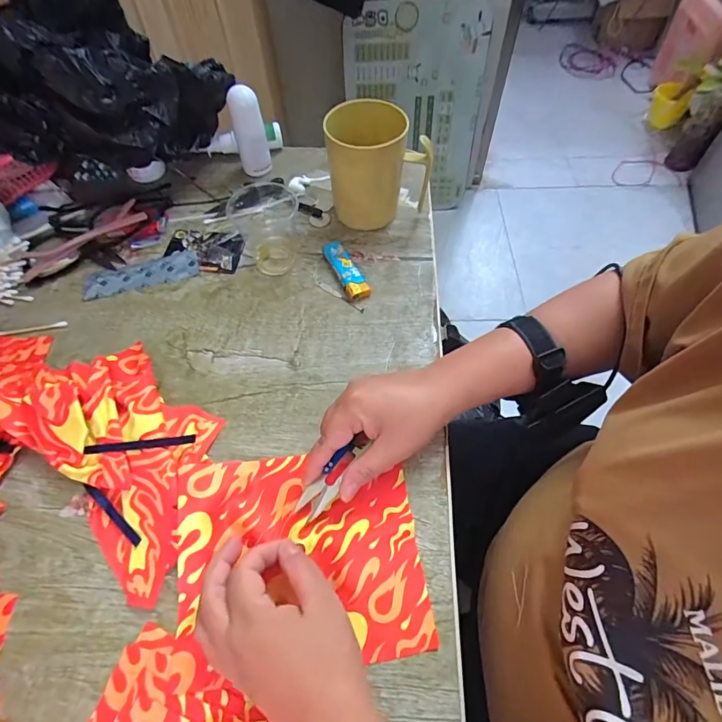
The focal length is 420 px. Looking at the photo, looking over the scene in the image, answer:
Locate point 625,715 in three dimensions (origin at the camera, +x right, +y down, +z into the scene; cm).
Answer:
(11.3, 15.2, 18.1)

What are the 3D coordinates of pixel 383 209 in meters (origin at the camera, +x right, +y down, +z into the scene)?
(0.026, -0.173, 0.483)

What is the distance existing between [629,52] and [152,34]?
8.443ft

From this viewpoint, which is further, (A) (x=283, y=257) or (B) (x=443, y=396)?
(A) (x=283, y=257)

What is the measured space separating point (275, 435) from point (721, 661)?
0.300 m

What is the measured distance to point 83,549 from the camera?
12.69 inches

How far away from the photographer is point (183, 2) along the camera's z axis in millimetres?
565

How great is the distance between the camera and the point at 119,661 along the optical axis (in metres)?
0.286

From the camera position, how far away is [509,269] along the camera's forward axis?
4.630 feet

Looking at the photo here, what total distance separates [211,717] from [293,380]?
0.245m

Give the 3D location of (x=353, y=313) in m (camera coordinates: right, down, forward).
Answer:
(-0.008, -0.049, 0.431)

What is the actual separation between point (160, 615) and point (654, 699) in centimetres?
29.4

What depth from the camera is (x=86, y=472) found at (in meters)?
0.341

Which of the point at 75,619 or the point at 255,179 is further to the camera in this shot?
the point at 255,179

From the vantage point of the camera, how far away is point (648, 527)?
0.647 ft

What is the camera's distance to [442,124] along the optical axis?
4.368 feet

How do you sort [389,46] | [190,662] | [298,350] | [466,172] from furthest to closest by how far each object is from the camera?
1. [466,172]
2. [389,46]
3. [298,350]
4. [190,662]

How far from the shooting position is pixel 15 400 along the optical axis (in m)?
0.372

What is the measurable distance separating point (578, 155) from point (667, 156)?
32.4 cm

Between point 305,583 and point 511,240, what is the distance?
1.419 m

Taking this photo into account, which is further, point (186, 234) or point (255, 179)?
point (255, 179)

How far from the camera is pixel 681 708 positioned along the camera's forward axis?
17.1cm

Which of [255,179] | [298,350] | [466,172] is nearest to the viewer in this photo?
[298,350]
